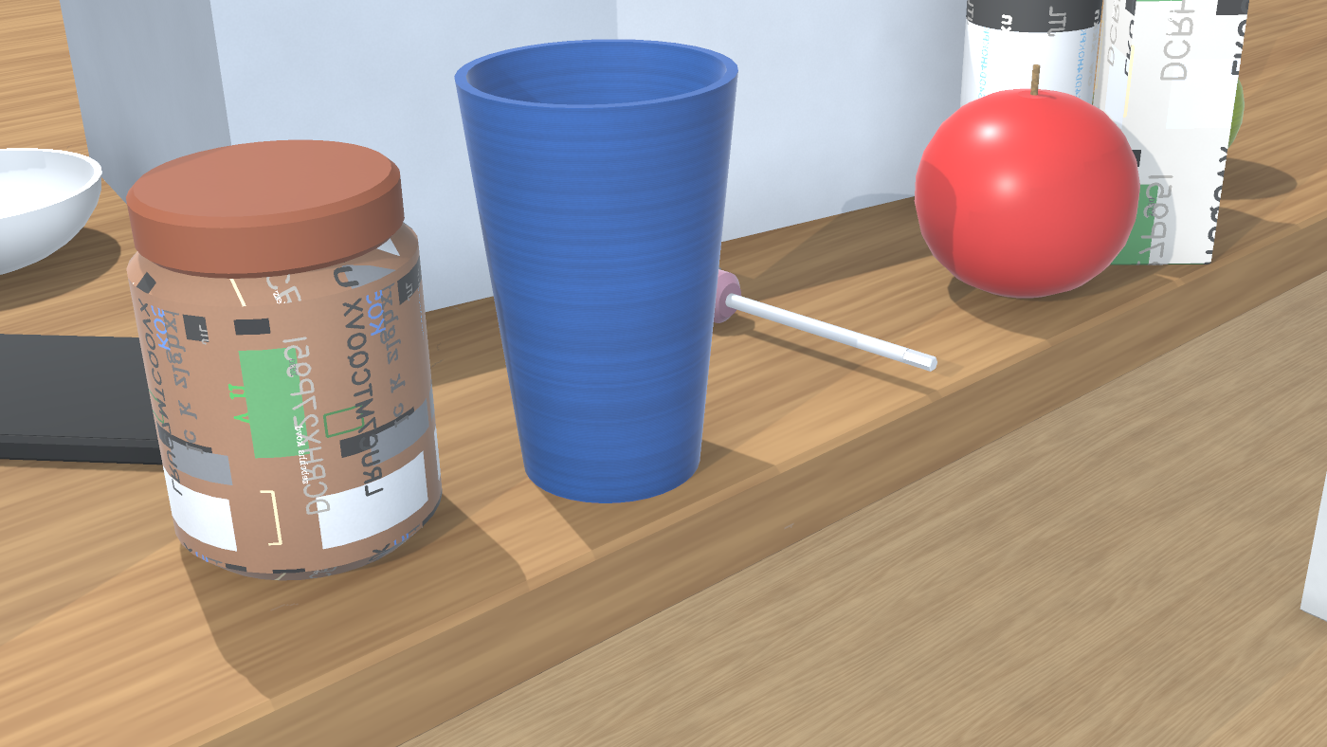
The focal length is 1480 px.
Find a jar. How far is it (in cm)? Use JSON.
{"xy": [285, 355], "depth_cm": 34.6}
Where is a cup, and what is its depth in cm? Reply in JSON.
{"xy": [603, 250], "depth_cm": 37.1}
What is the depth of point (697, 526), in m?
0.411
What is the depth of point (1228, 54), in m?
0.530
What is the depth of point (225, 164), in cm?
37.2
